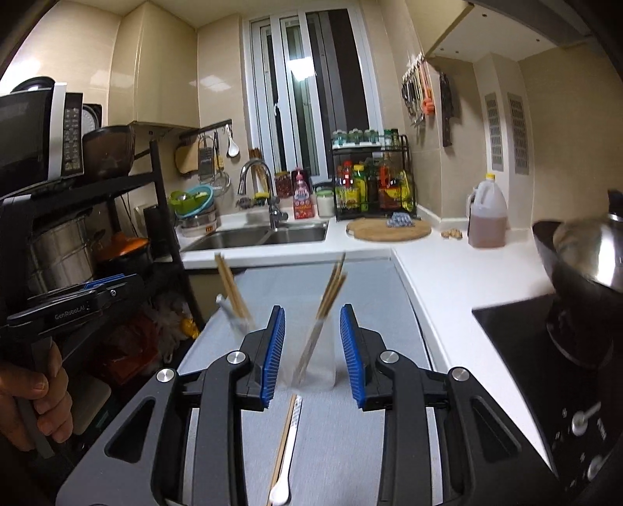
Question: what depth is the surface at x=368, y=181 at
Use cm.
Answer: 115.2 cm

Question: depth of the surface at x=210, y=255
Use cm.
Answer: 90.0 cm

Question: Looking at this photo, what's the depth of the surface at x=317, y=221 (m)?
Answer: 1.251 m

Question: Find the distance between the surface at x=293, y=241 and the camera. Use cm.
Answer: 121.8 cm

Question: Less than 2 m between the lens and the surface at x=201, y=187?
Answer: Yep

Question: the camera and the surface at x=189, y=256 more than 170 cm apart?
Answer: Nope

